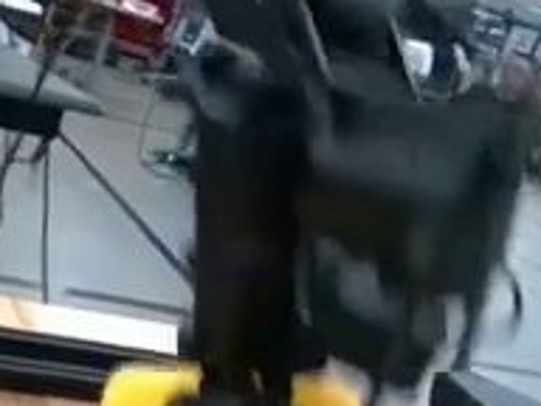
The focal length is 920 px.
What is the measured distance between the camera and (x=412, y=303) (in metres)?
0.34

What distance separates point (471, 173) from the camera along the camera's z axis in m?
0.34

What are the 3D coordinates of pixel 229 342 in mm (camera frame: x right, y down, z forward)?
(-19, 62, 406)

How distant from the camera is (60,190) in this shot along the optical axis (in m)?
4.39

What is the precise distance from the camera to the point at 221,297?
0.40 metres

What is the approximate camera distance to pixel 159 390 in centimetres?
41.0

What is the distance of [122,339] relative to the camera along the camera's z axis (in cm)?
84.4

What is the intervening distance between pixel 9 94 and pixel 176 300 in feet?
8.37

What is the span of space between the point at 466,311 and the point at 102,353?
1.577 feet

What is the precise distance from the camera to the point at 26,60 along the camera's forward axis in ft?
4.15

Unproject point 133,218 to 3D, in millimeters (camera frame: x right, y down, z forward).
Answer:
(-671, 76, 4411)

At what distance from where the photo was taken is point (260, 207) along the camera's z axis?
1.257ft

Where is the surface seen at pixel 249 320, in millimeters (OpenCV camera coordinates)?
(-11, 51, 401)

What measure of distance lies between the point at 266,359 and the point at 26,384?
1.155 feet

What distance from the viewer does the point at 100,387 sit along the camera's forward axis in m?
0.72
